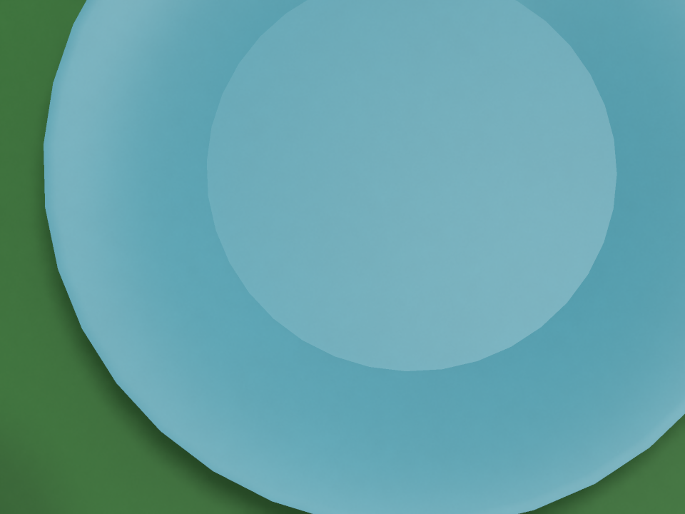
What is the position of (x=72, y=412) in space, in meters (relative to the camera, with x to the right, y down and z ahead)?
(-0.068, 0.039, 0.502)

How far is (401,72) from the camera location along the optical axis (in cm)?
51.4

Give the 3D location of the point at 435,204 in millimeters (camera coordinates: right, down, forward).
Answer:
(24, -13, 507)

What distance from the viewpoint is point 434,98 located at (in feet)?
1.681

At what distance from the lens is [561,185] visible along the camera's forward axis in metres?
0.508

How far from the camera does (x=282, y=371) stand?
49.5 cm

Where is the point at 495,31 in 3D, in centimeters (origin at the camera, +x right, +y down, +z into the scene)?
(4.0, -5.8, 51.6)

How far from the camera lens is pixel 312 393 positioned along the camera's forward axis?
1.618 ft

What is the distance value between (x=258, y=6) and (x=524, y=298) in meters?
0.102

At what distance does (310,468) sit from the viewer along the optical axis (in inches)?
19.05

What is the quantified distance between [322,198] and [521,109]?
0.056 m

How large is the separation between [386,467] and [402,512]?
1.2 cm

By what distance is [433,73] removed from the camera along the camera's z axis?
514 millimetres

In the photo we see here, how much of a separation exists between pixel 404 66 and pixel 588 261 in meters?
0.069

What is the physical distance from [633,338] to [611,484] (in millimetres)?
37

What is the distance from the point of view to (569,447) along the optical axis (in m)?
0.484

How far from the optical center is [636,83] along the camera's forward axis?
0.509 meters

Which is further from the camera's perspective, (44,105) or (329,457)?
(44,105)

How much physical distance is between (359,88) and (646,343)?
0.323ft
